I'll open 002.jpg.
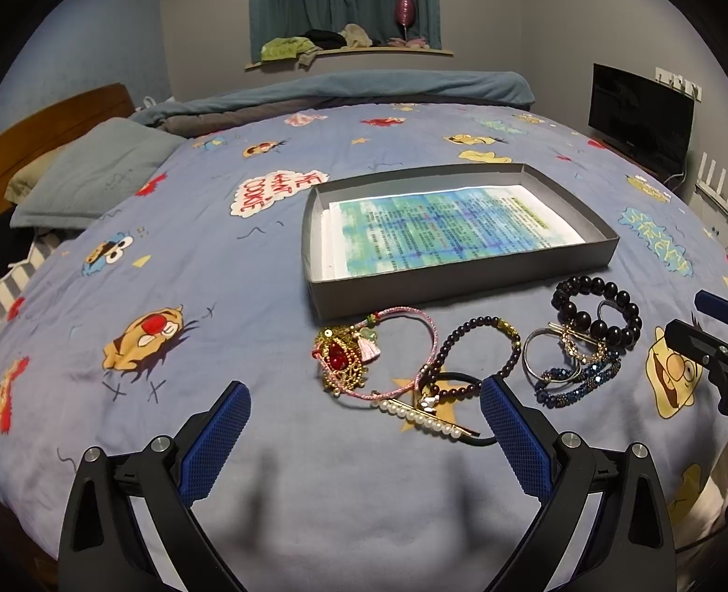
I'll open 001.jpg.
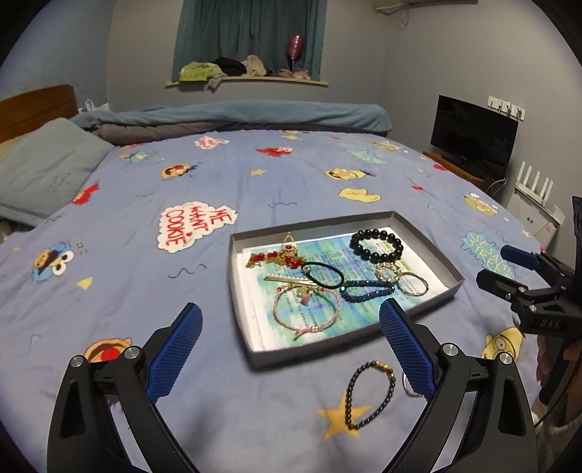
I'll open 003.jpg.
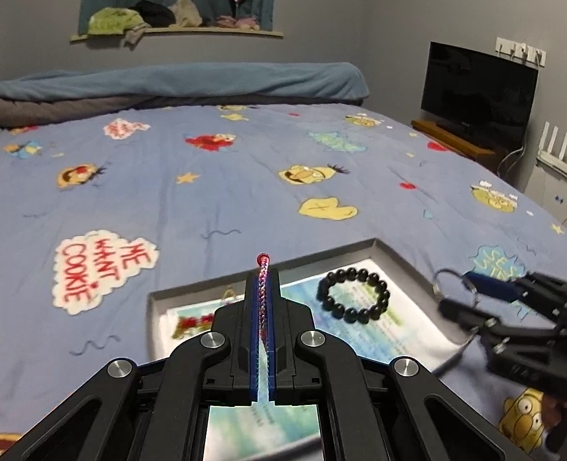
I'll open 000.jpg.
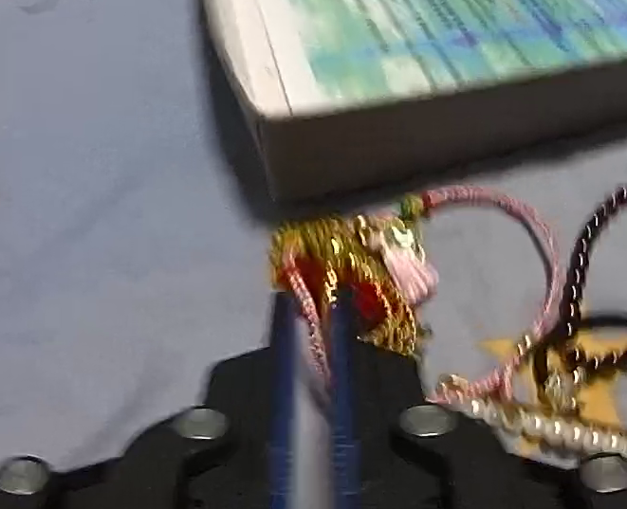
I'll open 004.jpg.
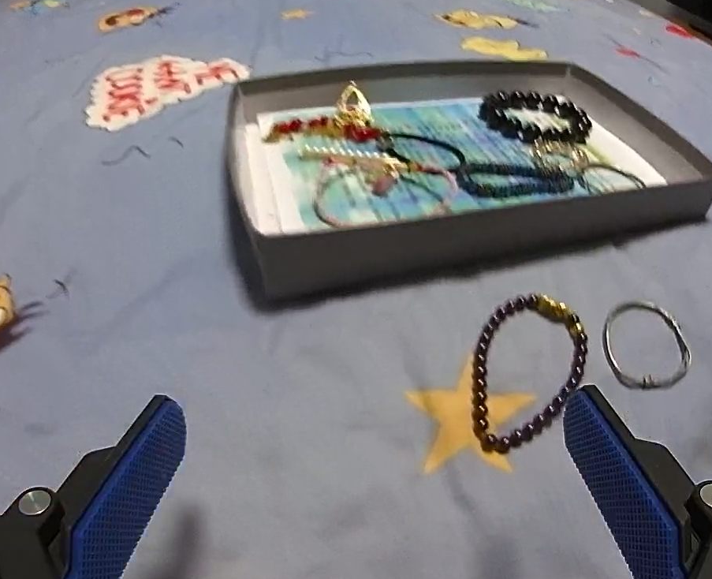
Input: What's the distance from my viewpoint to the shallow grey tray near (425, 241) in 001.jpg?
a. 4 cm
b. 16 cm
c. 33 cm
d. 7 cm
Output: c. 33 cm
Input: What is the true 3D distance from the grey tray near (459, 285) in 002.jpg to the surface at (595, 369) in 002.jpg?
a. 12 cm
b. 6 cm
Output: a. 12 cm
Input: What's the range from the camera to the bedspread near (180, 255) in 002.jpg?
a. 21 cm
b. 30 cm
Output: b. 30 cm
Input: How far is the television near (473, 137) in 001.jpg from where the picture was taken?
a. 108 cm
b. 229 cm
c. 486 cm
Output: a. 108 cm
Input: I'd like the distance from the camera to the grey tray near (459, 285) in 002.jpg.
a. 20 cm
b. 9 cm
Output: a. 20 cm
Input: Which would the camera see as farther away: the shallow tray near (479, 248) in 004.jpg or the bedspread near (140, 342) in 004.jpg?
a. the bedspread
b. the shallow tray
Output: b. the shallow tray
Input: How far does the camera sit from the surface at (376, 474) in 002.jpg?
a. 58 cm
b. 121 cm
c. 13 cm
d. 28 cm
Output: c. 13 cm
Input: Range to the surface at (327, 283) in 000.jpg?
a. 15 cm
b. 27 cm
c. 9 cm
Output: a. 15 cm
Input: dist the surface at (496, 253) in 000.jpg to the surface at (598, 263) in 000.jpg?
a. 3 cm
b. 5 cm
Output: a. 3 cm
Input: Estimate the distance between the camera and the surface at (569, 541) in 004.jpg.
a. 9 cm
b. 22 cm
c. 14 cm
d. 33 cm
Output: c. 14 cm
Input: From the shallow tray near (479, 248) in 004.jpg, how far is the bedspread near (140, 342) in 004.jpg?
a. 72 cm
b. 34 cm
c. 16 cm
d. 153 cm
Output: c. 16 cm
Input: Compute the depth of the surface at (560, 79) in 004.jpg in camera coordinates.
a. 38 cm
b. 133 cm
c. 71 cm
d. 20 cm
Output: a. 38 cm
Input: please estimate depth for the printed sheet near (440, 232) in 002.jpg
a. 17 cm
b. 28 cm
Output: b. 28 cm
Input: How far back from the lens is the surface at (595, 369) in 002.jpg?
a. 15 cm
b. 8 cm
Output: a. 15 cm
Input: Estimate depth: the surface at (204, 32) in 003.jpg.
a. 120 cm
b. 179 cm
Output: b. 179 cm
